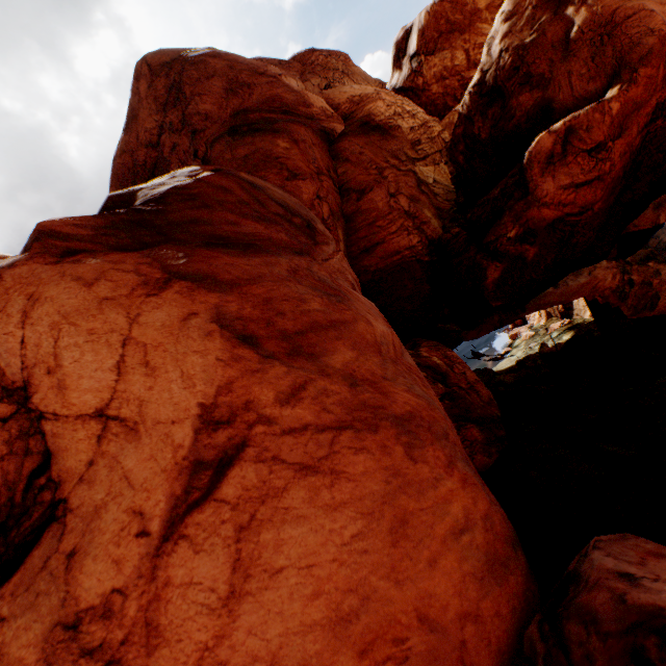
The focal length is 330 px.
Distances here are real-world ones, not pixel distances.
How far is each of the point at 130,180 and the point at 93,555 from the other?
29.4m

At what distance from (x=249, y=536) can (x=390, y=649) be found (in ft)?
9.91

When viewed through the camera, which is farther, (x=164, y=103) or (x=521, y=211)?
(x=164, y=103)

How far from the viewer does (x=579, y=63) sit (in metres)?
12.8

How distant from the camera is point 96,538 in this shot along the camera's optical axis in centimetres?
556

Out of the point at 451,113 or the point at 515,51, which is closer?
the point at 515,51

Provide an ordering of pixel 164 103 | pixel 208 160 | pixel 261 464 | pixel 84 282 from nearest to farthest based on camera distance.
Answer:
pixel 261 464 → pixel 84 282 → pixel 208 160 → pixel 164 103

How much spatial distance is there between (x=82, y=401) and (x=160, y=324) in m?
2.03

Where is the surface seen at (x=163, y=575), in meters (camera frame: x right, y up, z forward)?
(-2.66, -3.82, 5.24)

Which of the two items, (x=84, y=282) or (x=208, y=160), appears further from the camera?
(x=208, y=160)

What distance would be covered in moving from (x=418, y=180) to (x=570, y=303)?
3435 centimetres

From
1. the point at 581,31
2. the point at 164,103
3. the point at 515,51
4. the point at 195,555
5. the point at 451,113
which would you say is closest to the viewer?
the point at 195,555

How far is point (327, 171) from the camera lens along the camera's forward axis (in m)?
19.6

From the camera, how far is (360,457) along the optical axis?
671cm

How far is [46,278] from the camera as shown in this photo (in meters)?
7.41

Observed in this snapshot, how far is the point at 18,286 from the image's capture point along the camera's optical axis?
736 centimetres

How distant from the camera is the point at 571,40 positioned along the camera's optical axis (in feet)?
42.1

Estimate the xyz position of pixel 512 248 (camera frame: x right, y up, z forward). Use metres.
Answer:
(8.28, 3.91, 15.37)

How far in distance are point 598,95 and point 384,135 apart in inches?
477

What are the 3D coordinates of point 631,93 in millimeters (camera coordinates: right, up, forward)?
(10520, 8464, 11750)

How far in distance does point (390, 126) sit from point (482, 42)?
12.2m

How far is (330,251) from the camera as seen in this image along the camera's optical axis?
12.9 m

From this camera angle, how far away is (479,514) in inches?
288
